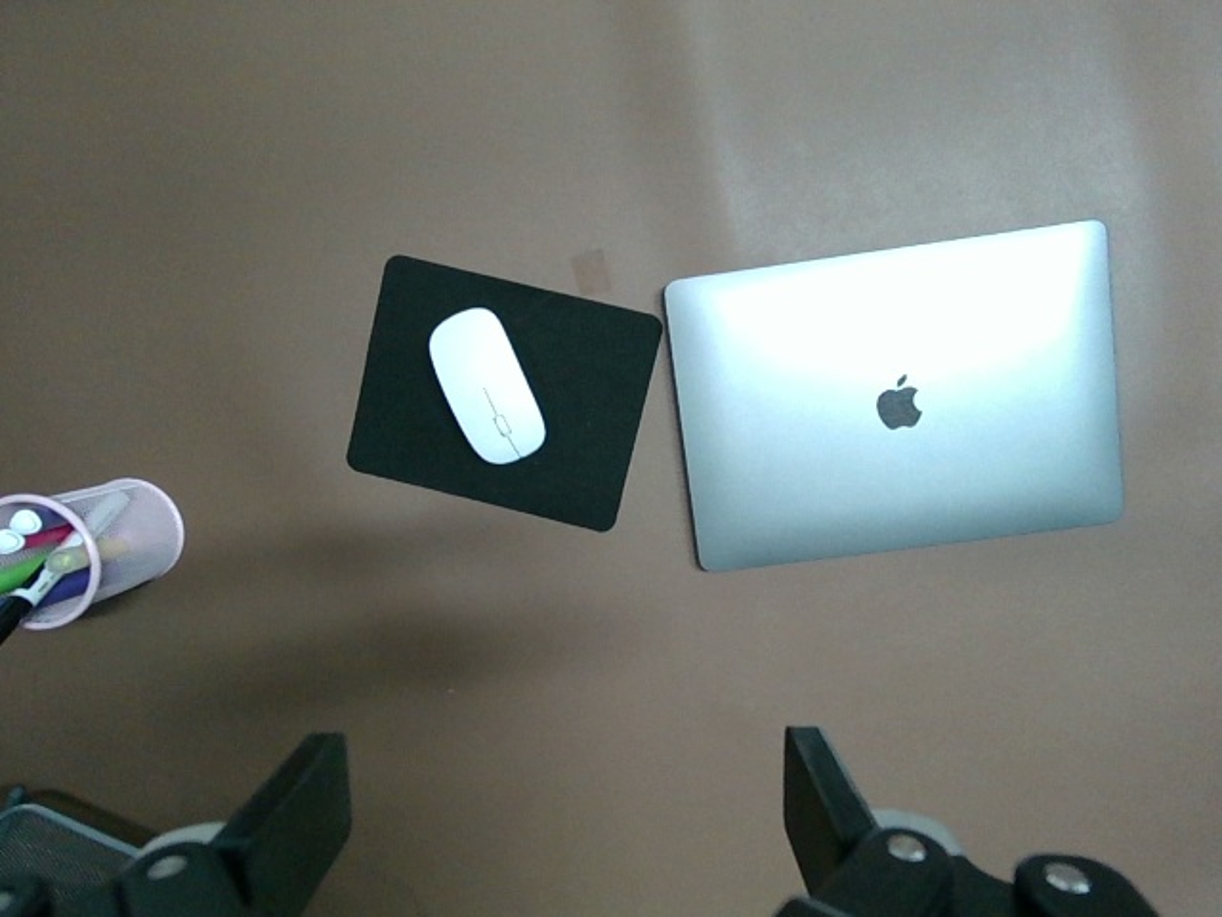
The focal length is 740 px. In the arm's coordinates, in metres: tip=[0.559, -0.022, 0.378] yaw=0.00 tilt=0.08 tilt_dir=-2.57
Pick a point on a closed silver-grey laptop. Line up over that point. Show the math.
Closed silver-grey laptop: pixel (898, 421)
Spot straight below the gripper: (640, 481)
Gap right in the image ≈ 0.183 m
Gap up in the image ≈ 0.041 m
Image right, in the arm's axes = (cos(yaw), sin(yaw)) = (cos(0.00), sin(0.00)) = (1.000, 0.000)
Image up, in the arm's axes = (-sin(yaw), cos(yaw)) = (0.000, 1.000)
Move = gap right · image right + gap up · image up = 0.183 · (1.000, 0.000) + 0.041 · (0.000, 1.000) = (0.183, 0.041) m
Target = tip + move = (0.559, -0.022) + (0.183, 0.041) = (0.742, 0.019) m
Length of the move = √(0.183² + 0.041²) = 0.188 m
Already lined up (within 0.02 m)? 0.188 ≥ 0.02, so no
